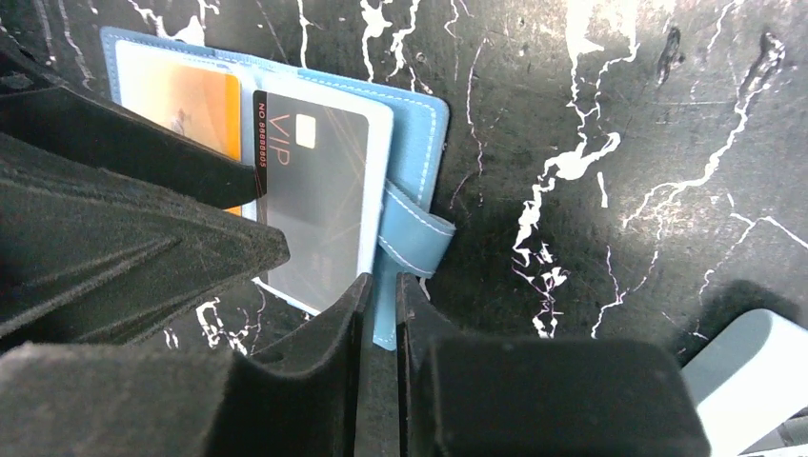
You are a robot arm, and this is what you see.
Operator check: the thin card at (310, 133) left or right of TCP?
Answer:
left
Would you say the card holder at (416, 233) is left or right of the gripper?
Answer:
right
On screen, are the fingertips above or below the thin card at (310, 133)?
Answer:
below
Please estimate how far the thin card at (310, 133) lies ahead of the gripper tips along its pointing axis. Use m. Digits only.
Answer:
0.041
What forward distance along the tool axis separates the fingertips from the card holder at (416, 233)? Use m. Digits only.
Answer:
0.011
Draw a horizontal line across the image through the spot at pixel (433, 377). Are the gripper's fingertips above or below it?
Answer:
above
